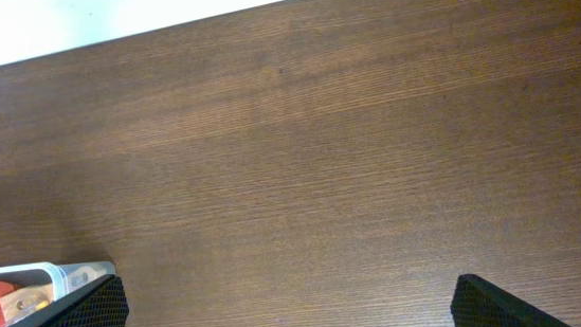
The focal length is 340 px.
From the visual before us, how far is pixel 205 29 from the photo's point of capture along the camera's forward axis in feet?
1.381

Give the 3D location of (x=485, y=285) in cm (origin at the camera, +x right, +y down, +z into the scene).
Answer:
(4.7, 3.0, 8.3)

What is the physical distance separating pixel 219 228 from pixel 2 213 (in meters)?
0.282

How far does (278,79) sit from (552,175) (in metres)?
0.304

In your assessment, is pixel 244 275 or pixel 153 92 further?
pixel 153 92

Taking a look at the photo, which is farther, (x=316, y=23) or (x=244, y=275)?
(x=316, y=23)

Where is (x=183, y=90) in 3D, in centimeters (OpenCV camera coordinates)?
(-12.9, -8.8, 41.2)

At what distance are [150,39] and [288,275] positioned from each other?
332 millimetres

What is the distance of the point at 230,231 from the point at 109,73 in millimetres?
253

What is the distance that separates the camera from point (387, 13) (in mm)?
396

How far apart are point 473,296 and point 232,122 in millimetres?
343

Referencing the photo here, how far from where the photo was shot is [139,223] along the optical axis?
1.292 feet

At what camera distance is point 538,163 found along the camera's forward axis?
35.3 centimetres

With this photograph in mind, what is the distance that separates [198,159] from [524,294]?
14.43 inches

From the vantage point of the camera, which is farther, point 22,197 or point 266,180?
point 22,197

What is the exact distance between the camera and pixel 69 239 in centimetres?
40.1

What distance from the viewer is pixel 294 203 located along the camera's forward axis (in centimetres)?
37.6

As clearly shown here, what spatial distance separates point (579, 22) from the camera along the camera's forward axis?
1.210 ft

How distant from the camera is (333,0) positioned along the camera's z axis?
40.6 cm

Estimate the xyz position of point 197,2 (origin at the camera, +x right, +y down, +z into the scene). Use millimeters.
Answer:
(-109, -187, 397)

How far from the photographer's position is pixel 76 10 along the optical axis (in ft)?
1.228
